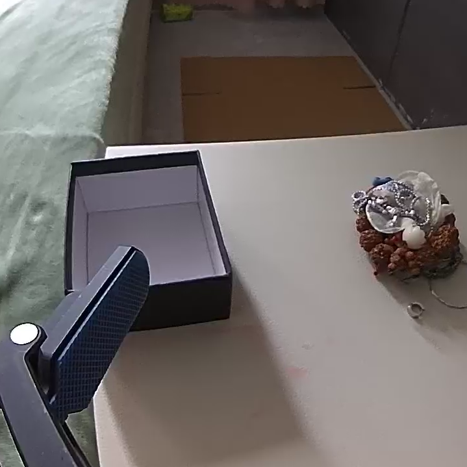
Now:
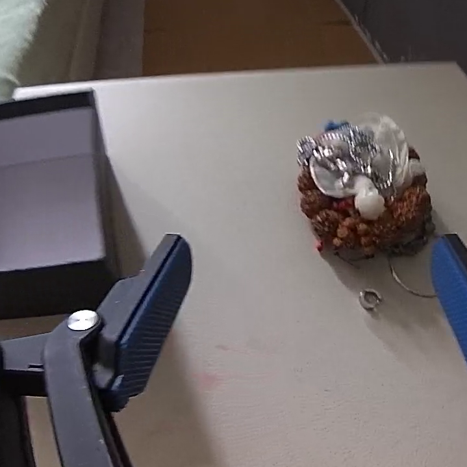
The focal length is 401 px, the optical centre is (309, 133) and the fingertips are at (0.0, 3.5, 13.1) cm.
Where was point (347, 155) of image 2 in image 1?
[394, 202]
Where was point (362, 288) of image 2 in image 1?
[409, 302]
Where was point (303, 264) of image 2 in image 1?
[363, 285]
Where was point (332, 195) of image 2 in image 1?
[385, 232]
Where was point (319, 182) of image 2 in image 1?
[374, 222]
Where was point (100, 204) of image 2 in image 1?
[218, 240]
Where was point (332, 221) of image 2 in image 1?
[385, 251]
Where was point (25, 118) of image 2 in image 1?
[139, 171]
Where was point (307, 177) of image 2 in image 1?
[364, 220]
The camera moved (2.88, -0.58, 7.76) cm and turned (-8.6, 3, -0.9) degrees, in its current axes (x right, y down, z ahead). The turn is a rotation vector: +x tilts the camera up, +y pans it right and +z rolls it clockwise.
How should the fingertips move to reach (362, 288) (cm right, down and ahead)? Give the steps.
In image 1: (409, 302)
Lens distortion: too large to triangulate
Estimated depth ≈ 23.0 cm
Right of the camera ≈ 3.3 cm
Down from the camera ≈ 9.5 cm
Offset = (right, down, depth) − fingertips = (3.3, 9.5, 23.0) − (0.0, 3.5, 13.1) = (3.3, 6.0, 9.9) cm
Between the fingers? no
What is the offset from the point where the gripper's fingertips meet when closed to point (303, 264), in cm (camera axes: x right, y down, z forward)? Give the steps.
In image 1: (363, 285)
Lens distortion: too large to triangulate
Estimated depth ≈ 23.4 cm
Right of the camera ≈ -0.3 cm
Down from the camera ≈ 7.9 cm
Offset = (right, down, depth) − fingertips = (-0.3, 7.9, 23.4) − (0.0, 3.5, 13.1) = (-0.3, 4.4, 10.3) cm
Between the fingers? no
